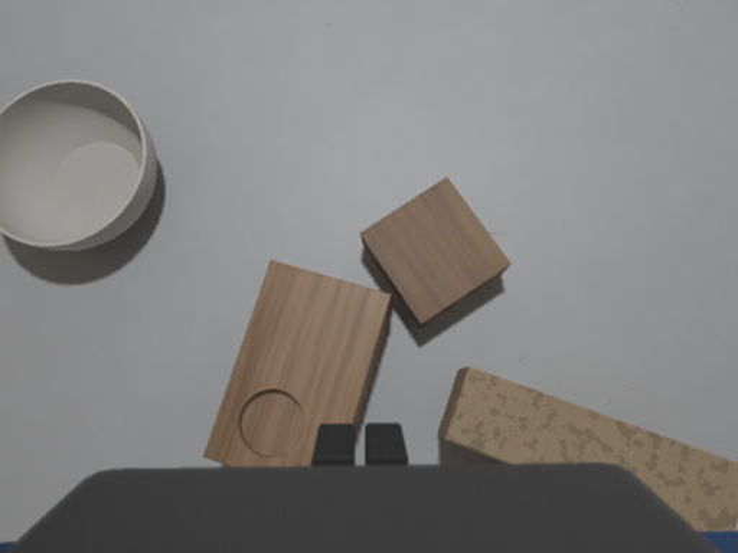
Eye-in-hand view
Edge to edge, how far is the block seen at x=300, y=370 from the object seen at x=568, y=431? 0.035 meters
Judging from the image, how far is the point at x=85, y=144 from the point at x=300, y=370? 0.169 meters
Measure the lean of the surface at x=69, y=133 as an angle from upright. 46 degrees
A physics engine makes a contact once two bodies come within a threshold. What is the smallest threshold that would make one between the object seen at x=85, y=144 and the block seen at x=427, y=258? 0.099 meters
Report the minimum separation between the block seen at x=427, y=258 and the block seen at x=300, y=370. 0.004 meters
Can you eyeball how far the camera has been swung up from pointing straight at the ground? 12 degrees
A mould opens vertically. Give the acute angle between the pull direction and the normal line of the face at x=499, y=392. 0 degrees
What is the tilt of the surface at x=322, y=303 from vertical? 90 degrees
